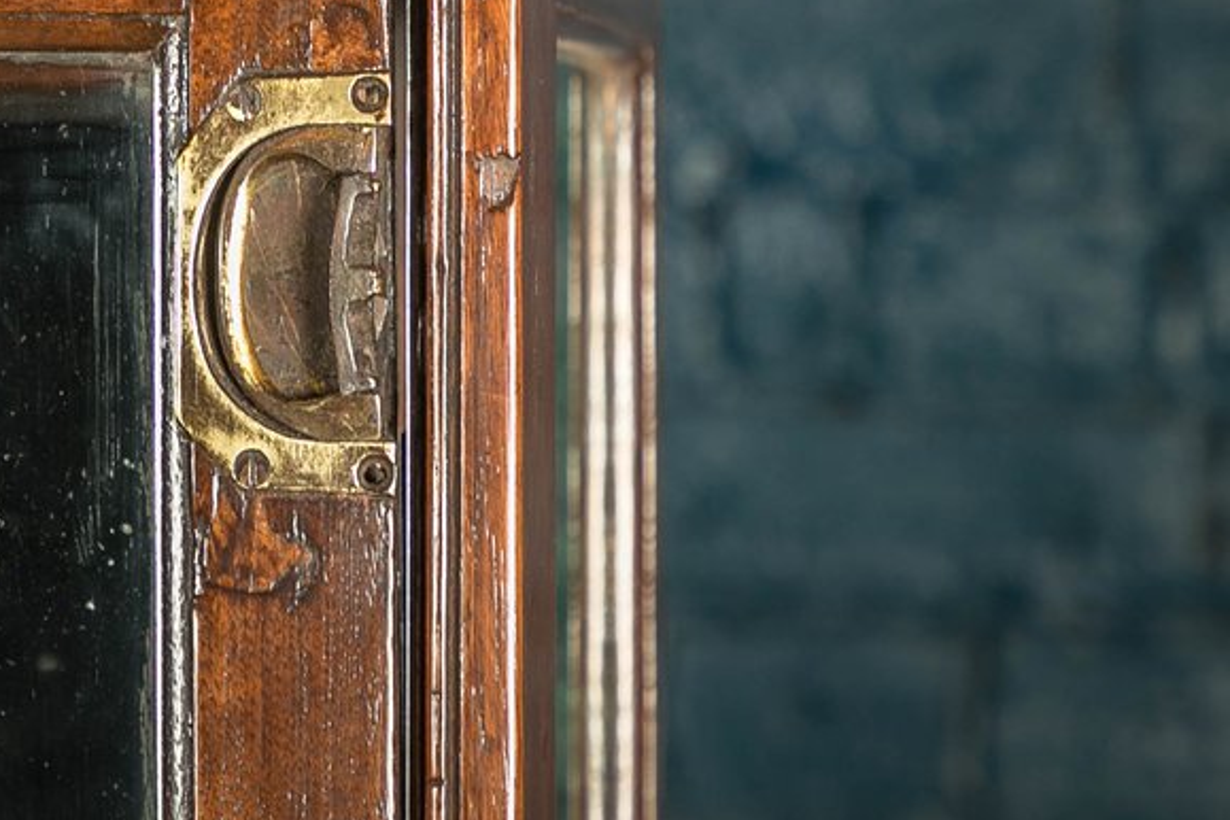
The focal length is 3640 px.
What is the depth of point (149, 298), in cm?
57.3
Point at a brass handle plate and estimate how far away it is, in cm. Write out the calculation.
Location: (292, 283)
Edge pixels: (287, 79), (296, 487)
Apparent size = √((296 - 287)² + (487 - 79)²) = 408 px
Physical size ≈ 6.4 cm
Depth = focal length · physical size / apparent size = 3640 · 6.4 / 408 = 57.1 cm
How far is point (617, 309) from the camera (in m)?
0.707
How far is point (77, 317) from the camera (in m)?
0.573
